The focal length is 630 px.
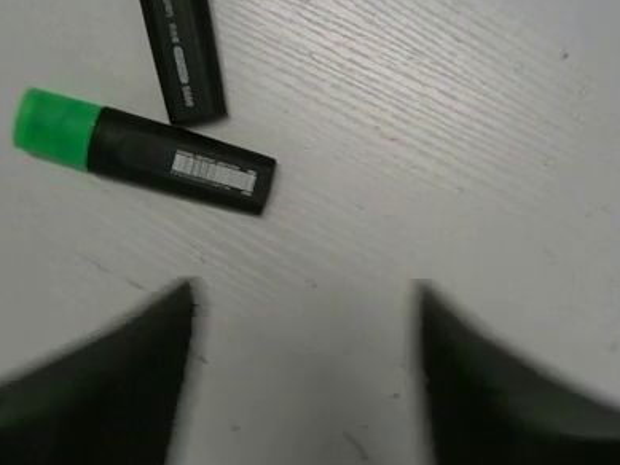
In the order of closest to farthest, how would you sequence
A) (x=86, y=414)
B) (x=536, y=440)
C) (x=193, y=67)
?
(x=536, y=440) → (x=86, y=414) → (x=193, y=67)

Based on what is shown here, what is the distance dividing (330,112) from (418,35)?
47 mm

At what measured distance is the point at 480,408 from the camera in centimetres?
8.3

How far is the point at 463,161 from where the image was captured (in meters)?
0.250

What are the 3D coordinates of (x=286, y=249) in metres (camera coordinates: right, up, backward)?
(-0.010, -0.007, -0.260)

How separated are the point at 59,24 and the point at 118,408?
21.5cm

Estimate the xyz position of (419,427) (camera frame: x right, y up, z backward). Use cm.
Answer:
(4.6, -8.2, -26.1)

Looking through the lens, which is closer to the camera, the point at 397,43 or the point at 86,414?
the point at 86,414

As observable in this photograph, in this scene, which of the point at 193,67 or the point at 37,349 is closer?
the point at 193,67

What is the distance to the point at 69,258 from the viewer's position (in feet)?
0.882

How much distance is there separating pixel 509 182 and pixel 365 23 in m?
0.086

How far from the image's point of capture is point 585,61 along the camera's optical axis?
0.797 ft

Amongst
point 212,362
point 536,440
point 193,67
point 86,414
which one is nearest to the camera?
point 536,440

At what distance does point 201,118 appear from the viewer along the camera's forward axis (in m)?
0.250

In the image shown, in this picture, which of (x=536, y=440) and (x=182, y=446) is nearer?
(x=536, y=440)

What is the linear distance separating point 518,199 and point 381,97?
69 millimetres

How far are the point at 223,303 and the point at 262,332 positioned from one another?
0.79 inches

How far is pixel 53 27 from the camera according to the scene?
10.30 inches

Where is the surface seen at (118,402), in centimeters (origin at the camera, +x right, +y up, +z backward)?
(-2.9, -2.6, -9.5)

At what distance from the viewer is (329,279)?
25.9 centimetres

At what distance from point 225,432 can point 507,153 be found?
0.166m

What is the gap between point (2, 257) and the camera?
10.69 inches

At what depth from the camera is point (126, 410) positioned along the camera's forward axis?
9.9 centimetres
